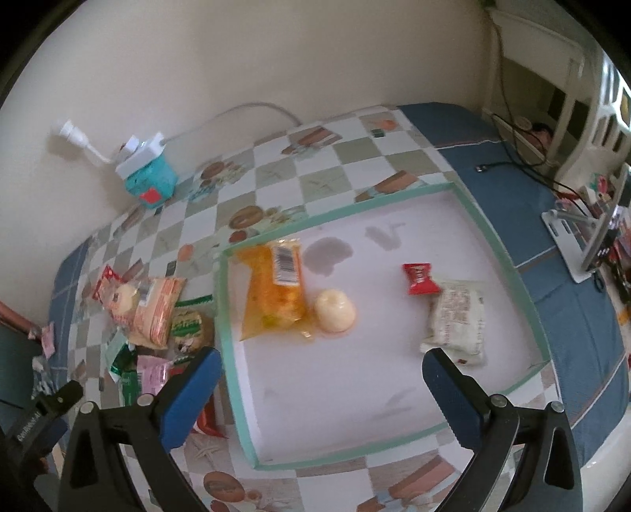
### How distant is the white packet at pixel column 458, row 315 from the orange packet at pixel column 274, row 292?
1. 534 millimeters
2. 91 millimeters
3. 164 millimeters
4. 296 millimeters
3

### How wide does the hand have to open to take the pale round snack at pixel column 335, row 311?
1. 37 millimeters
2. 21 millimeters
1

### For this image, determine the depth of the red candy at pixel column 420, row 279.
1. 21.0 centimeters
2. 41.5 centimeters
1

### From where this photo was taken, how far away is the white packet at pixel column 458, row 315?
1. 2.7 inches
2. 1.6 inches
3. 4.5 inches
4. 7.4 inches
4

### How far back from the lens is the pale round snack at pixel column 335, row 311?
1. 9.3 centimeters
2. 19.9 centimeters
2

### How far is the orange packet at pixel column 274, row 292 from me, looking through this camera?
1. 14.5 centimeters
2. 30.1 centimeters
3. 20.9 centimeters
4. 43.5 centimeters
3

